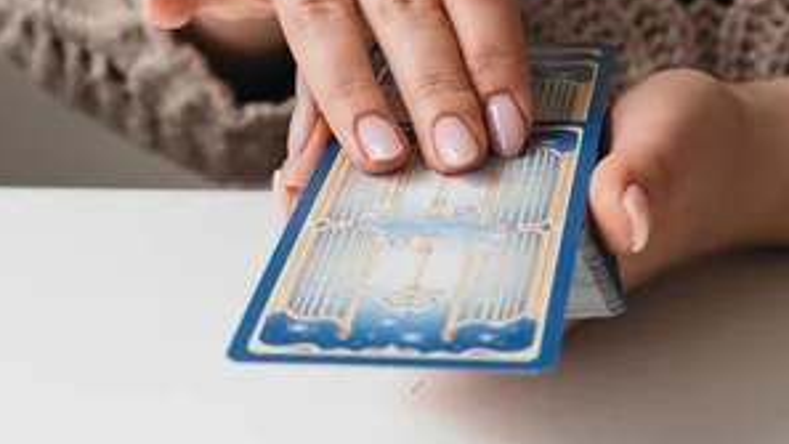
From this vantage point, how far off is the blue tarot card at (447, 248)? Reply in plain English.
Answer: The blue tarot card at (447, 248) sits 56.4 cm from the camera.
The blue tarot card at (447, 248): how wide? Reply in plain English.
Answer: Edge to edge, the blue tarot card at (447, 248) spans 7.4 cm.
